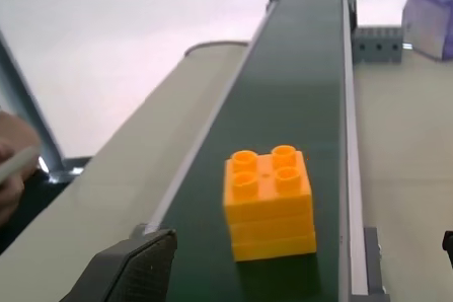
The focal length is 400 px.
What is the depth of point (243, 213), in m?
0.147
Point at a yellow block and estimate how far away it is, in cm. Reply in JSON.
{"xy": [268, 203], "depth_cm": 14.5}
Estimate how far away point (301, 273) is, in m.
0.151
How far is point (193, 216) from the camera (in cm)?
18.2
